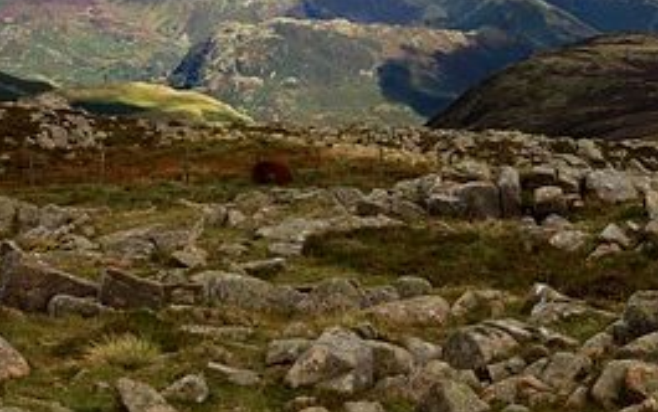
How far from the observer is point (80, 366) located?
779 inches

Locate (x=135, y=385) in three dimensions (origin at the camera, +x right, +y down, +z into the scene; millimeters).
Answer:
(-3184, 2968, 17652)

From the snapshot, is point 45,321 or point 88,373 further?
point 45,321

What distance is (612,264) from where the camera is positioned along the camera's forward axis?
1191 inches

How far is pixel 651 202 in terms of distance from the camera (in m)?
36.3

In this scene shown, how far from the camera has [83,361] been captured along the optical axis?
20109 millimetres

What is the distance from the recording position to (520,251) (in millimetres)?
33500

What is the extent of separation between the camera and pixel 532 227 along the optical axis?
36239mm

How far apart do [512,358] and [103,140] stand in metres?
64.1

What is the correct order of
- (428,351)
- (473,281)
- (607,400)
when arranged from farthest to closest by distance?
(473,281), (428,351), (607,400)

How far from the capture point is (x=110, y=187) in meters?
58.7

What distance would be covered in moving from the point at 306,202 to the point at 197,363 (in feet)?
87.4

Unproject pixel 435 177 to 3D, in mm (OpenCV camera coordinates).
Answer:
(5066, -1352, 49308)

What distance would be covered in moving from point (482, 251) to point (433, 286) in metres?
4.40

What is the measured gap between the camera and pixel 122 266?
31.7 m

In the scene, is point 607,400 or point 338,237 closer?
point 607,400

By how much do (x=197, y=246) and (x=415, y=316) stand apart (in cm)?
1291

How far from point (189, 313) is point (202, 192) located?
33.4 meters

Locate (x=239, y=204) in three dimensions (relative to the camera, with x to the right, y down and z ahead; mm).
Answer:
(-3955, -68, 47105)

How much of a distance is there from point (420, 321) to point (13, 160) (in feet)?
164

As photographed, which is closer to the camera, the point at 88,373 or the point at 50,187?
the point at 88,373

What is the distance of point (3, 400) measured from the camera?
17.2 metres

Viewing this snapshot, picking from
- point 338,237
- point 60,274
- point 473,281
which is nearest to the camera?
point 60,274
